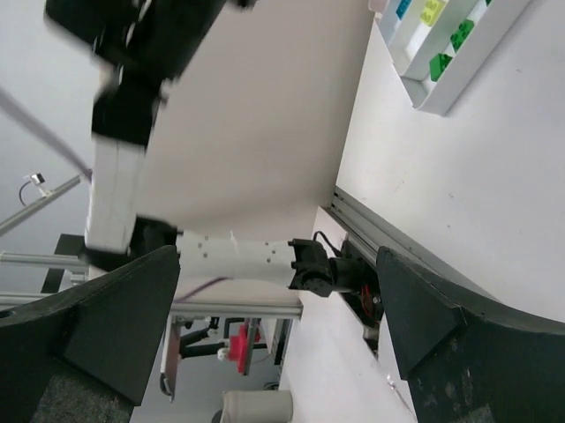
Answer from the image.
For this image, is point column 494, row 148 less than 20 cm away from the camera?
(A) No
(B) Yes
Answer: A
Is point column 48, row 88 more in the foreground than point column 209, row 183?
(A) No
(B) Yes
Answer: A
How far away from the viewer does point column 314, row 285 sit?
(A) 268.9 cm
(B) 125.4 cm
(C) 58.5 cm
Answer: C
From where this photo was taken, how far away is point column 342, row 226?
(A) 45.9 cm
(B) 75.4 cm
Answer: B
